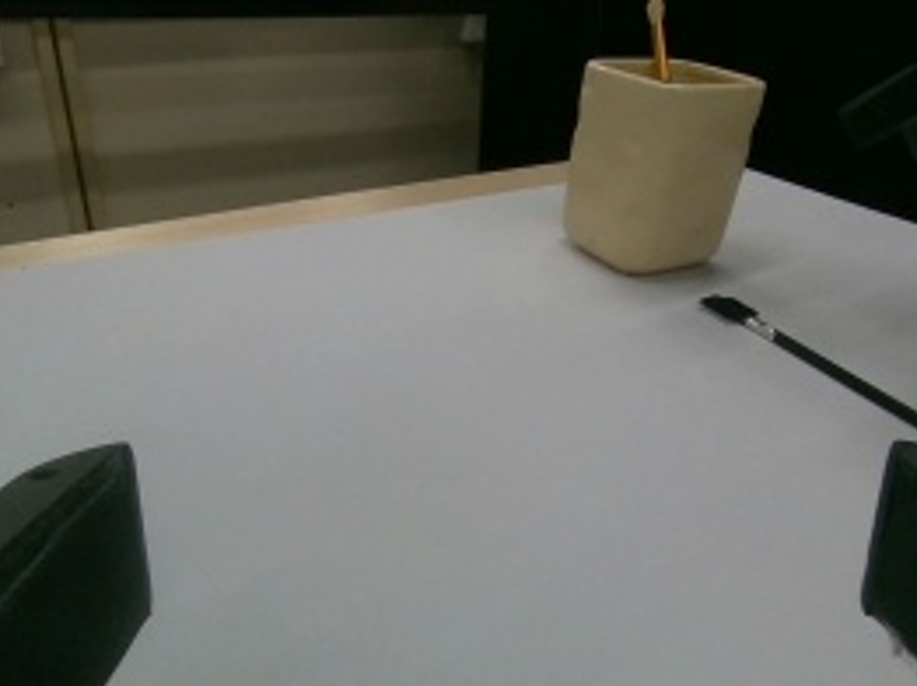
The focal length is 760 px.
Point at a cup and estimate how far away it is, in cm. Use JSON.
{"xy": [659, 141], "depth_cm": 41.4}
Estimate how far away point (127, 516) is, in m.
0.087
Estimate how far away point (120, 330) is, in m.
0.368
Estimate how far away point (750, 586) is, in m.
0.251
